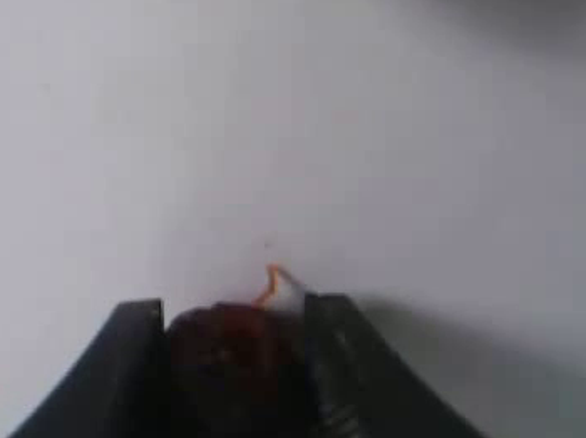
Determine the additional camera distance of the surface at (267, 269) over the surface at (400, 376). Answer in a sentence.
The range offset of the surface at (267, 269) beyond the surface at (400, 376) is 3.4 cm.
What's the z-distance of the surface at (300, 137) from the camera? Answer in a sentence.
Looking through the camera, the surface at (300, 137) is about 11.9 cm away.
Camera-to-surface at (320, 268) range? Answer in a sentence.
In camera coordinates, the surface at (320, 268) has a depth of 12.9 cm.
In this photo, does the surface at (246, 22) lie less than 6 cm from the point the shot was taken from?
No
Could you check if the surface at (39, 49) is closer to the camera than 20 cm?
Yes
Give me the direct distance from the surface at (300, 137) to the surface at (382, 293). Answer in a sentence.
The distance of the surface at (300, 137) from the surface at (382, 293) is about 2.8 cm.
How far are the surface at (246, 22) and the surface at (400, 376) from each other? Answer in a sentence.
The straight-line distance between the surface at (246, 22) and the surface at (400, 376) is 5.1 cm.
